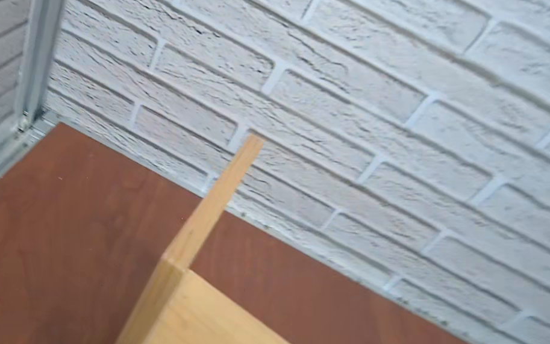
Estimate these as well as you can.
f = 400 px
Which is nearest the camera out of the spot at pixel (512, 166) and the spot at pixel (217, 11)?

The spot at pixel (217, 11), I think.

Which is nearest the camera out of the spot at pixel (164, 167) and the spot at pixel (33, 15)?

The spot at pixel (33, 15), I think.

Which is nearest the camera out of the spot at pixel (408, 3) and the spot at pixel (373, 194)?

The spot at pixel (408, 3), I think.

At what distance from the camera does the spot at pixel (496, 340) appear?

That's 75.0 centimeters.

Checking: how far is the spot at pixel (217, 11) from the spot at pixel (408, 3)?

roughly 21.3 centimeters

